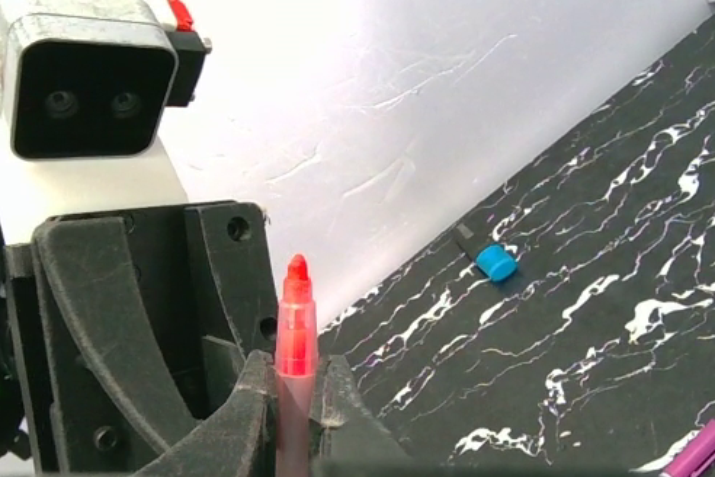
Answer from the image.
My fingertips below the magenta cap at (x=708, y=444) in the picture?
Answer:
no
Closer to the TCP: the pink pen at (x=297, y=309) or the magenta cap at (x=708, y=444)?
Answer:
the pink pen
